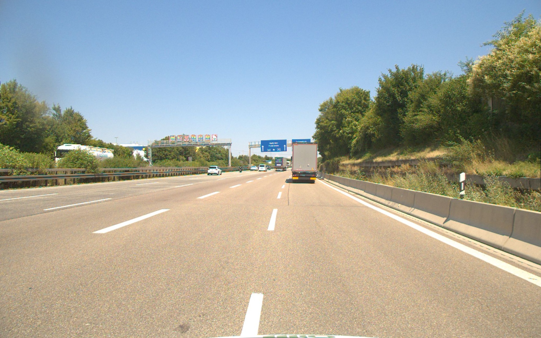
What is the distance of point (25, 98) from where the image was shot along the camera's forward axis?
220 ft

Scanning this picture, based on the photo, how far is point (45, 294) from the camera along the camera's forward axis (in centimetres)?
550

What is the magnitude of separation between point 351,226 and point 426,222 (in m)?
2.73

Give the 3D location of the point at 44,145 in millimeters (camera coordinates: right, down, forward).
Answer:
(-38382, -3269, 75757)

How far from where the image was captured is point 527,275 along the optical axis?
22.8 ft

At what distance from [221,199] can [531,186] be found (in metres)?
14.4

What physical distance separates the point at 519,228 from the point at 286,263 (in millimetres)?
4814

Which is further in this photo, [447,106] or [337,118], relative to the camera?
[337,118]

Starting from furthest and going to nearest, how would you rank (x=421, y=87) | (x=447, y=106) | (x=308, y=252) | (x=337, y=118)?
1. (x=337, y=118)
2. (x=421, y=87)
3. (x=447, y=106)
4. (x=308, y=252)

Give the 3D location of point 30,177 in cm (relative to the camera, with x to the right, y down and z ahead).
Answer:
(-1530, 67, 2850)

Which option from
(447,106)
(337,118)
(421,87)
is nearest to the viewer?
(447,106)

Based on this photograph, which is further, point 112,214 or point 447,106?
point 447,106

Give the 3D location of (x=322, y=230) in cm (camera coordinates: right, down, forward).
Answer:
(120, 157, 1156)

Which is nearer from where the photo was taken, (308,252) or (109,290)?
(109,290)

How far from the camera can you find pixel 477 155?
1552 cm

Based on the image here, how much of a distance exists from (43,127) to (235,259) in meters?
72.1

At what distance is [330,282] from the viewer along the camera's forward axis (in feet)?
20.8

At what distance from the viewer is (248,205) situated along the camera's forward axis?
744 inches

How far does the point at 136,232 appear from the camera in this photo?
10794mm

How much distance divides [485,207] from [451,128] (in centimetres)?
1026

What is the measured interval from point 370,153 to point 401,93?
9.47 metres

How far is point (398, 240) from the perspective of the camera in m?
10.2

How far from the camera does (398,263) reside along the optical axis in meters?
7.68
